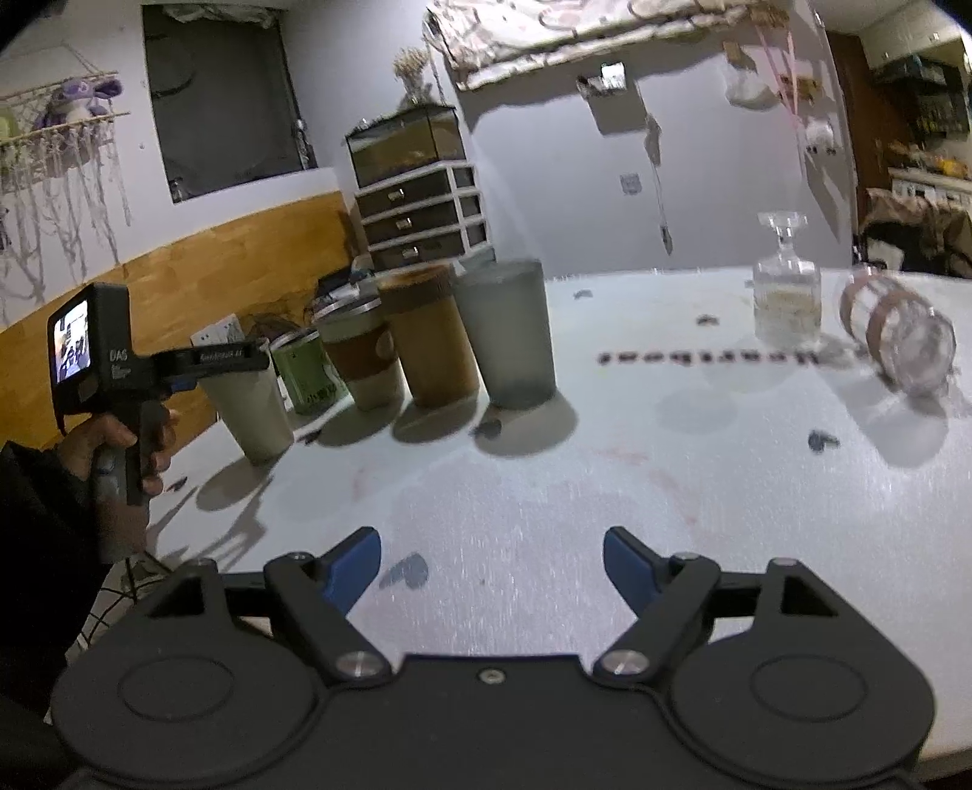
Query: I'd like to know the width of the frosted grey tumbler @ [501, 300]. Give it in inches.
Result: approx. 2.5 inches
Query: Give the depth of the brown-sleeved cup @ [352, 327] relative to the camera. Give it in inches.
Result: approx. 15.6 inches
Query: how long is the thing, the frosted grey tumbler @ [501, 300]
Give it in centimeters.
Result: approx. 12.4 centimeters
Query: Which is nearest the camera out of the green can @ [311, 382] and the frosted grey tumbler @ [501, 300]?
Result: the frosted grey tumbler
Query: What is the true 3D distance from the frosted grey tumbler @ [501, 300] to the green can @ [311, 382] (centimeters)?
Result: approx. 24.8 centimeters
